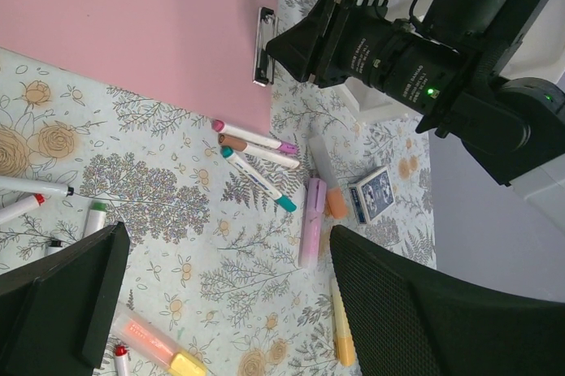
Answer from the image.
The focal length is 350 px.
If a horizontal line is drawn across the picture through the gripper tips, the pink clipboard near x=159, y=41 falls above it.
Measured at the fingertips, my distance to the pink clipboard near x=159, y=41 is 25.9 cm.
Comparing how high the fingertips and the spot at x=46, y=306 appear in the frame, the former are higher.
